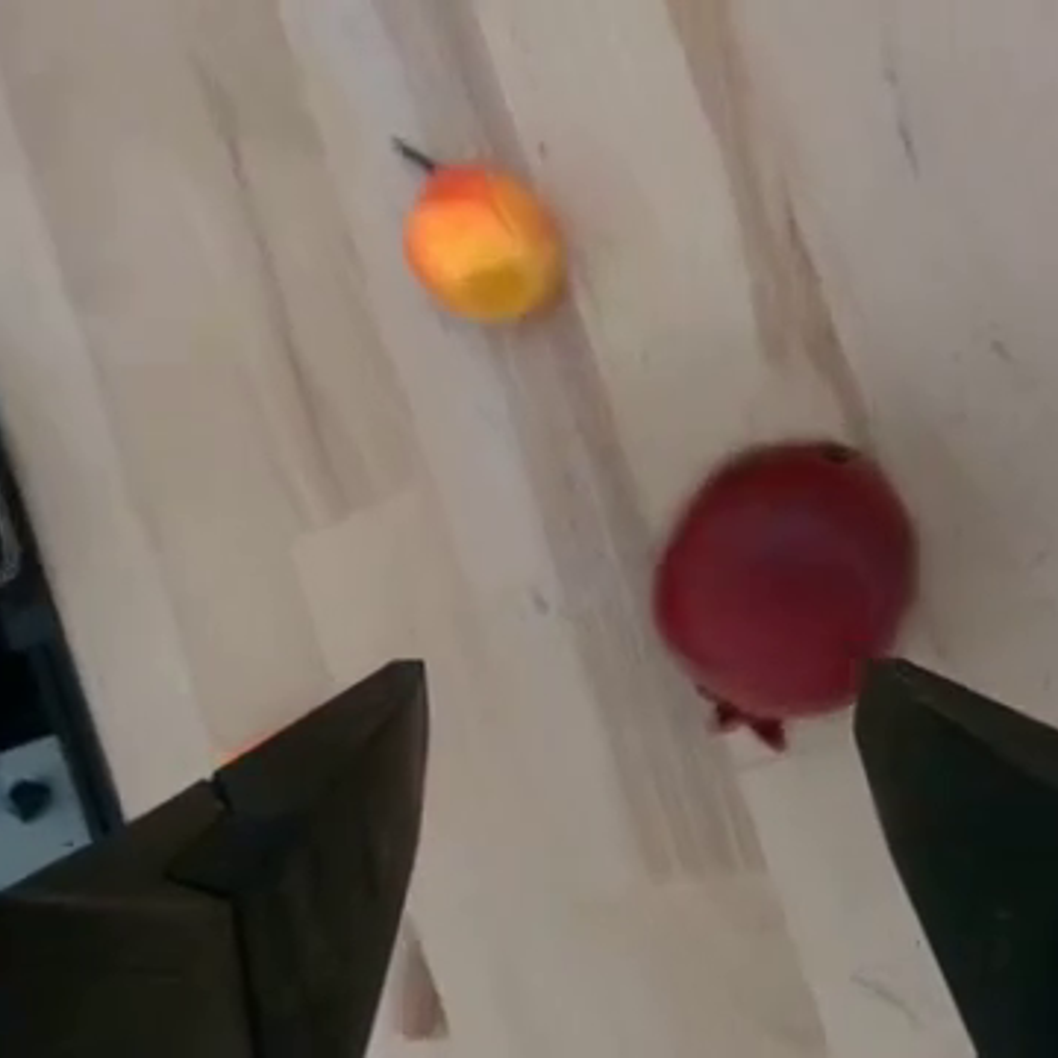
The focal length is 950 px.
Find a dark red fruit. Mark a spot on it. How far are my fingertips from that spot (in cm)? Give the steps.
Where the fingertips would meet: pixel (638, 694), depth ~ 10.9 cm
Dark red fruit: pixel (789, 559), depth ~ 14.6 cm
Ahead = object depth - fingertip depth = 14.6 - 10.9 = 3.7 cm
Right of the fingertips ~ 2.7 cm
Down from the fingertips ~ -1.4 cm
Total distance = sqrt(ahead**2 + right**2 + down**2) = sqrt(3.7**2 + 2.7**2 + (-1.4)**2) = 4.8 cm
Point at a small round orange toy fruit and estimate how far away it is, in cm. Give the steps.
Pixel: (480, 233)
Opposite edges: (477, 165), (490, 321)
Apparent size = sqrt((490 - 477)**2 + (321 - 165)**2) = 157 px
True size ~ 2.9 cm
Depth = focal length * true size / apparent size = 950 * 2.9 / 157 = 17.5 cm
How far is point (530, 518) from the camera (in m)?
0.208
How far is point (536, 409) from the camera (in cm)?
20.4
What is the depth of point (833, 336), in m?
0.176
